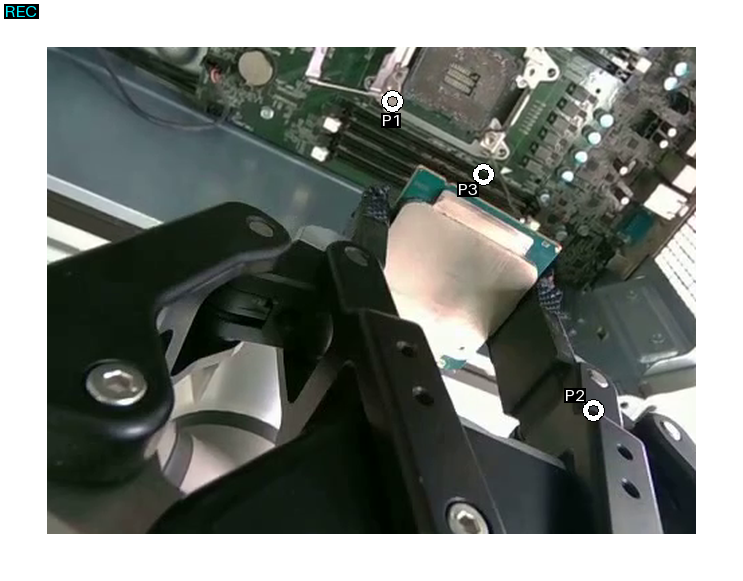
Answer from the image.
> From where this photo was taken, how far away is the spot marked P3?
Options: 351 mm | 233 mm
351 mm
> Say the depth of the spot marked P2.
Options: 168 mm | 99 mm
99 mm
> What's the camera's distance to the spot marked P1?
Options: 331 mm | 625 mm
331 mm
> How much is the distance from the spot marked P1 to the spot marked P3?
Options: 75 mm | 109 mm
75 mm
